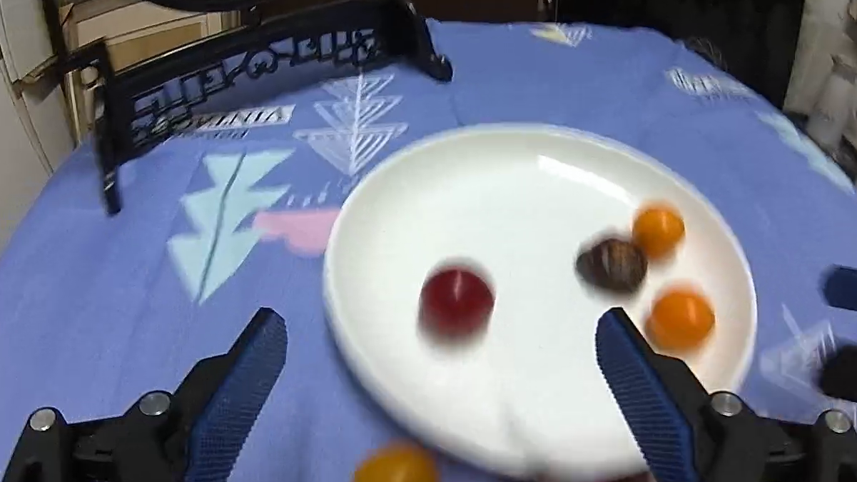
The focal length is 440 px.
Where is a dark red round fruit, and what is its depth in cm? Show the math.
Pixel: (455, 303)
Edge pixels: (420, 302), (493, 302)
Span in pixels = 493 - 420 = 73 px
Real span ≈ 3.6 cm
Distance = focal length * real span / span in pixels = 440 * 3.6 / 73 = 21.7 cm
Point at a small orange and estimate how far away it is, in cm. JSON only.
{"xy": [658, 226], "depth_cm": 25.2}
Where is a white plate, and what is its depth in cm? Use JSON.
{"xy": [511, 201], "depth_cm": 31.2}
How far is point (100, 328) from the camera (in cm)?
21.9
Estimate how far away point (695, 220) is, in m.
0.27
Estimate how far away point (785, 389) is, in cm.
18.7
